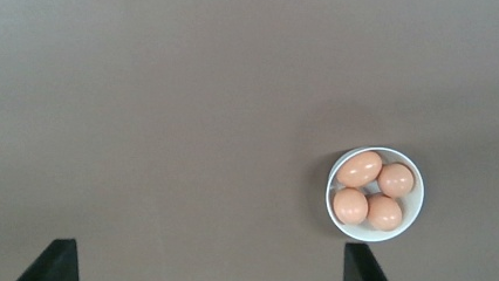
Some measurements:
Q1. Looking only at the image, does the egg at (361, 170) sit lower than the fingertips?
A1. No.

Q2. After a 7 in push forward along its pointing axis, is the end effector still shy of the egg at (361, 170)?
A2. Yes.

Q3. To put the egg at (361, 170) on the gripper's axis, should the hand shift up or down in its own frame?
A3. down

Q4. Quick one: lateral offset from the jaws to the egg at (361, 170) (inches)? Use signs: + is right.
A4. 6.0

